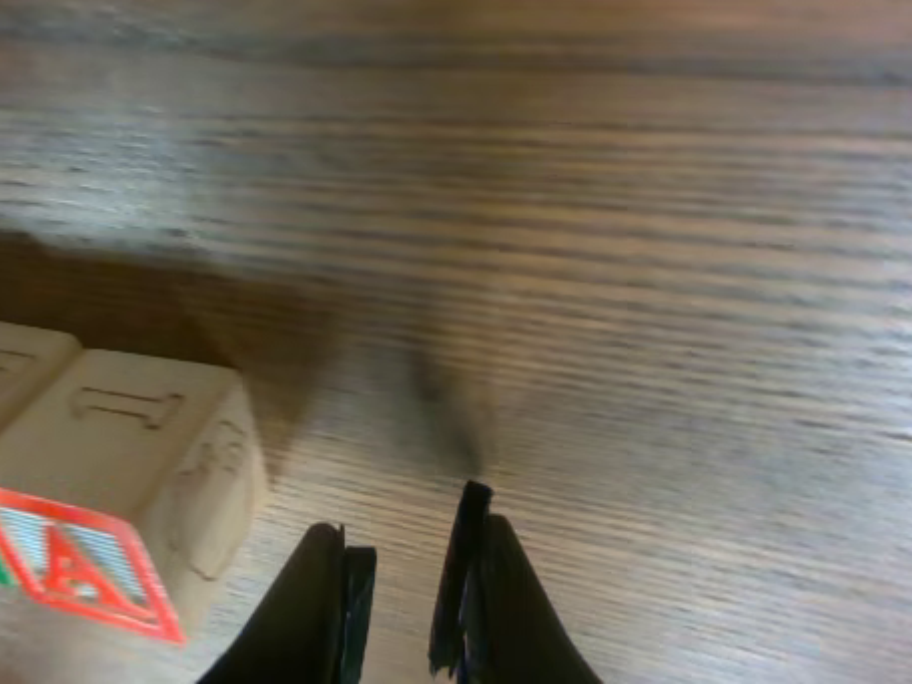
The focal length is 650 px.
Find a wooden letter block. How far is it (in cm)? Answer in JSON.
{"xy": [133, 446], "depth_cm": 9.1}
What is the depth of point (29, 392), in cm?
10.1
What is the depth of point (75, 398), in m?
0.10
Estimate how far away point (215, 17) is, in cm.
7.3
